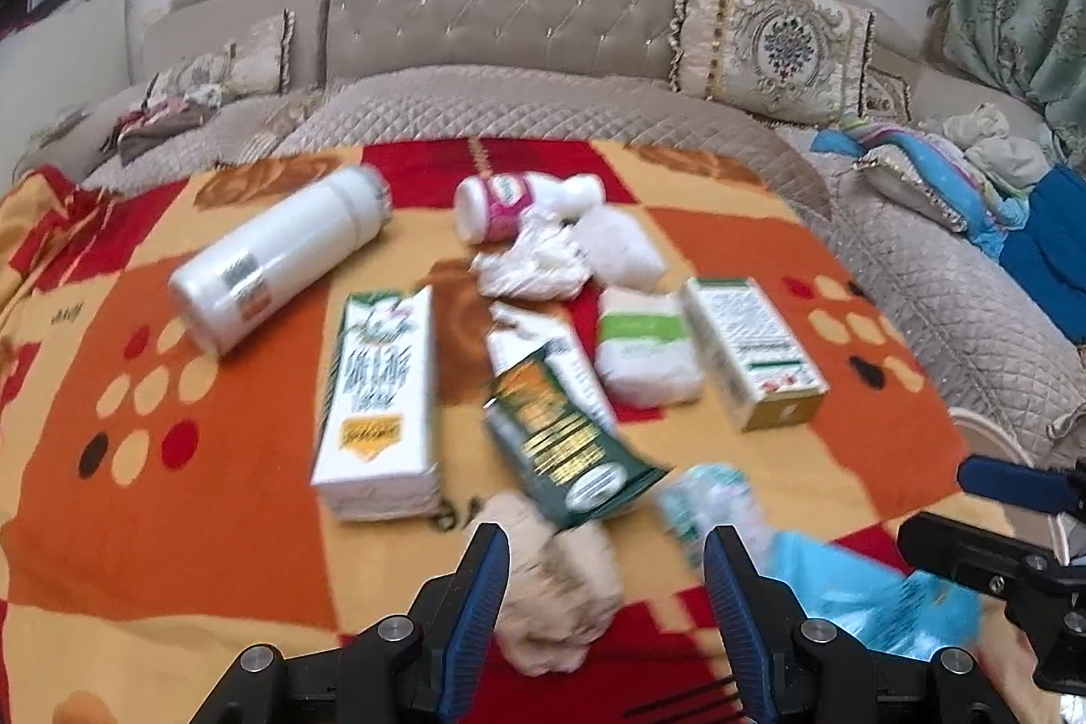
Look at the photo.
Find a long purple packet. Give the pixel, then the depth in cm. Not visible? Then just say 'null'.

null

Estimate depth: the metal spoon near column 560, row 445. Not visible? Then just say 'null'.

null

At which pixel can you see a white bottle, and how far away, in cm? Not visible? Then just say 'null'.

column 280, row 269, 23.5 cm

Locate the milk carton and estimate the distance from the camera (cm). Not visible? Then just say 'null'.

column 379, row 396, 18.7 cm

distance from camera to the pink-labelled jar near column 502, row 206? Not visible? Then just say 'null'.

Around 30.2 cm.

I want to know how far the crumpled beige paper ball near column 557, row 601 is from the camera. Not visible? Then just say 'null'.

Around 14.9 cm.

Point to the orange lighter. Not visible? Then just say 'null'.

null

